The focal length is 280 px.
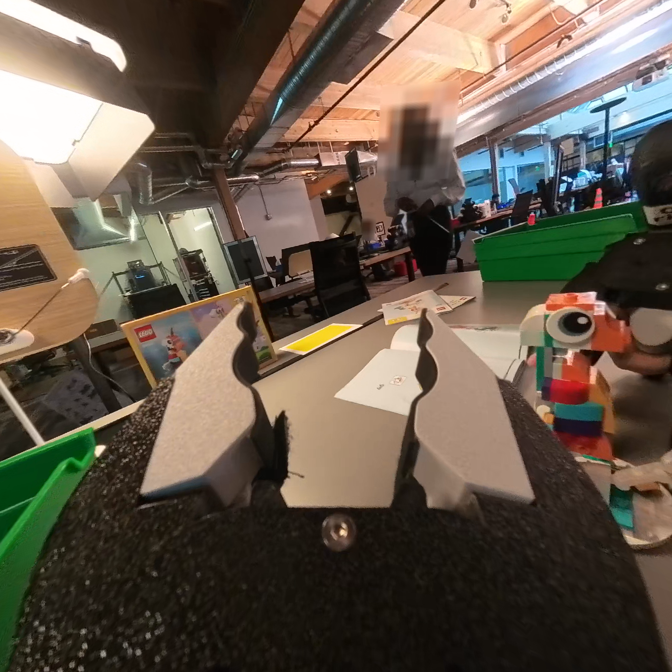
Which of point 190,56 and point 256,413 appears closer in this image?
point 256,413

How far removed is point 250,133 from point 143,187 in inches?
72.88

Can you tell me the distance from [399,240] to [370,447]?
148.11 inches

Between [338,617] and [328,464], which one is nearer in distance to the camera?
[338,617]

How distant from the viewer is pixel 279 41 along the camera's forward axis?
2.661 m

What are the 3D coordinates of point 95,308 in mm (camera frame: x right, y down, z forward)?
(-256, -29, 301)

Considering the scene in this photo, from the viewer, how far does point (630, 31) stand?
3.893m

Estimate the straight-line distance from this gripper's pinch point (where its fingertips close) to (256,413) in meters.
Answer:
0.087

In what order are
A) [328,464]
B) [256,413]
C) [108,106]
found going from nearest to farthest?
1. [256,413]
2. [328,464]
3. [108,106]

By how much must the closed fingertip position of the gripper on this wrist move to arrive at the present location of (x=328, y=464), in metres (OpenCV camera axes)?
(-0.007, 0.123, 0.085)

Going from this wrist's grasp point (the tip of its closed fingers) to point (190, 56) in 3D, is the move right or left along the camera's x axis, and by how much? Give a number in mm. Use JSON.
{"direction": "left", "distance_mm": 1693}

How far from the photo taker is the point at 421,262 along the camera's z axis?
1.829 meters

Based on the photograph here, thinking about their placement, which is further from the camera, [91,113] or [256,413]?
[91,113]

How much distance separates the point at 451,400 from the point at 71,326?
1.195ft

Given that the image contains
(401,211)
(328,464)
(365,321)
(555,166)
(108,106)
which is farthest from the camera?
(401,211)

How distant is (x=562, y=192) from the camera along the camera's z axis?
482.8 cm

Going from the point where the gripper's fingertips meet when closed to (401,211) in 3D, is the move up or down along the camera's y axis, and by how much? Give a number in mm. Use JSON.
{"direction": "up", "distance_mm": 1186}

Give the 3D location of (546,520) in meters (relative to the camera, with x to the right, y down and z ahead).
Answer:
(0.041, 0.036, 0.055)

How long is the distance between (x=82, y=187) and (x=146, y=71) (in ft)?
12.913

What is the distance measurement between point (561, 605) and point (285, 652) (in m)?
0.041

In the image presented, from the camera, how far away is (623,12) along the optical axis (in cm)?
360.9

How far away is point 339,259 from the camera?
2.312 metres

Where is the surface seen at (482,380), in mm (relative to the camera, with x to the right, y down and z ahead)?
(46, 14, 88)

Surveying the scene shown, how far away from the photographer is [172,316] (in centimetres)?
40.7

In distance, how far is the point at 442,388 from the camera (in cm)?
8.5

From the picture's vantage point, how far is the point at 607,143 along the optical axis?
4536 millimetres

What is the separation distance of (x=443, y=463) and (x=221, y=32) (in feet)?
15.066
